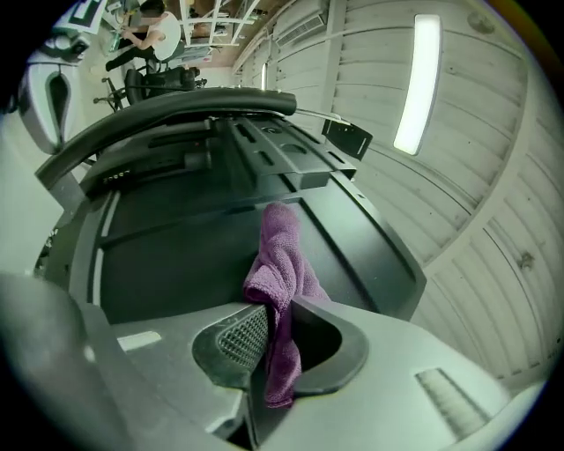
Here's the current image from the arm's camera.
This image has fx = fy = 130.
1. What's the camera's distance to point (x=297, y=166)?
approximately 117 millimeters
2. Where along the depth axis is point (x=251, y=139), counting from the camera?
approximately 137 millimeters
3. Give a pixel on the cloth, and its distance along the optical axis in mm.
(x=279, y=264), 109 millimeters
